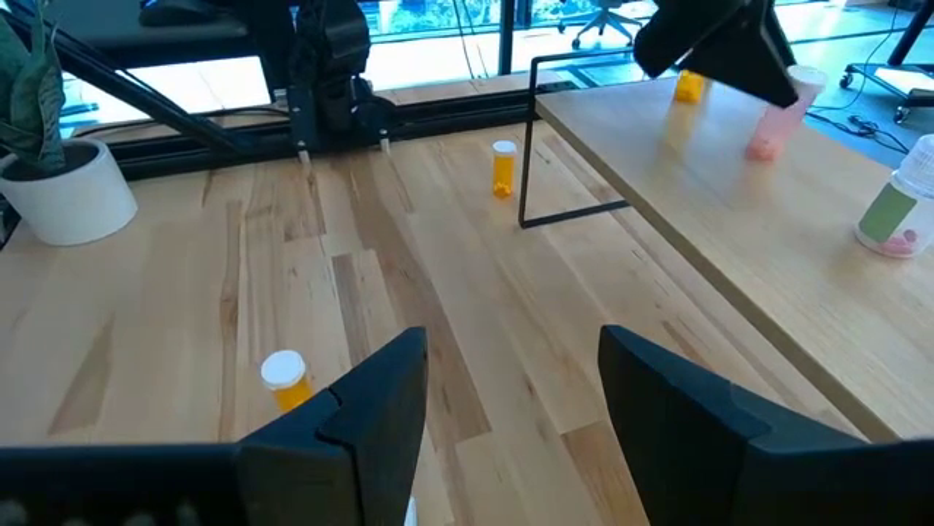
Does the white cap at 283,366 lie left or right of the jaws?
left
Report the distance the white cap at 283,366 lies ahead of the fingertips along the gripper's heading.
approximately 16.5 centimeters
